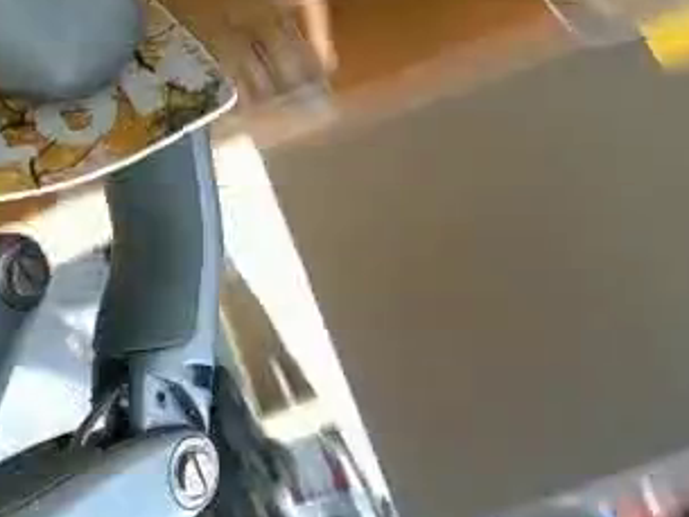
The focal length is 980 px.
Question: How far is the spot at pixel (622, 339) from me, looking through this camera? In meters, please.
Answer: 0.337 meters

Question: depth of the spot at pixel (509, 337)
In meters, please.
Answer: 0.342 meters

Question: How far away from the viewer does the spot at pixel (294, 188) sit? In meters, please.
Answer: 0.379 meters

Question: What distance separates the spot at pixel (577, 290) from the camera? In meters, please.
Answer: 0.347 meters

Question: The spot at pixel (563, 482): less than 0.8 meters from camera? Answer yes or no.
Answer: Yes

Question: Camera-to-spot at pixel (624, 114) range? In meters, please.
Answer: 0.374 meters

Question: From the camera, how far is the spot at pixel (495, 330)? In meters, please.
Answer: 0.343 meters

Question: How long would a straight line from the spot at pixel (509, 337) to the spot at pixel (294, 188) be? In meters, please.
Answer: 0.097 meters

